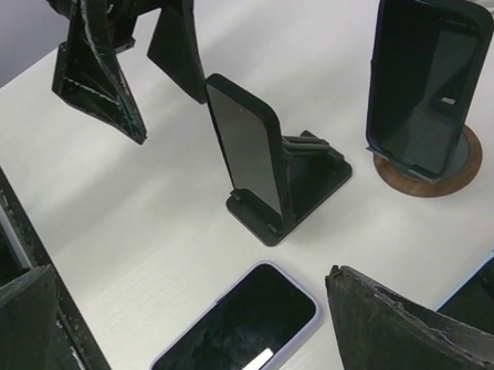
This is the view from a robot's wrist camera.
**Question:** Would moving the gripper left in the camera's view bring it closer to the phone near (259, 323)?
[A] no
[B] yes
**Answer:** A

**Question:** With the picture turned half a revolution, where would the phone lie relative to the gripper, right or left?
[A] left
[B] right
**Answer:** A

